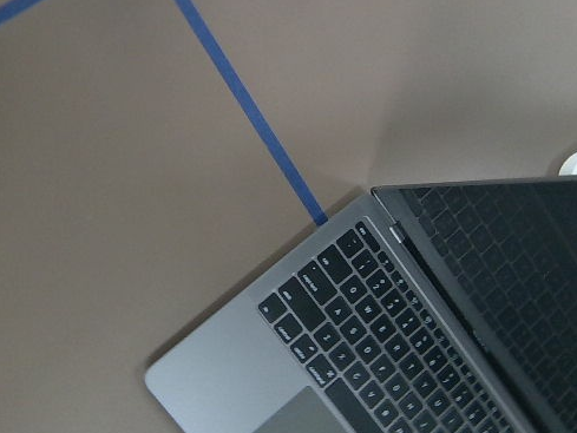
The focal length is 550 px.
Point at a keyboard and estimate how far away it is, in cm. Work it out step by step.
Location: (347, 314)
Edges: (349, 424), (453, 348)
Size in pixels = √((453 - 349)² + (424 - 348)²) = 129 px
Actual size ≈ 10.0 cm
Depth = focal length × actual size / size in pixels = 550 × 10.0 / 129 = 42.6 cm
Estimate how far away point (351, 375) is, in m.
0.411
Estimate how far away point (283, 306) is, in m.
0.400
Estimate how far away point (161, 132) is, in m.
0.385
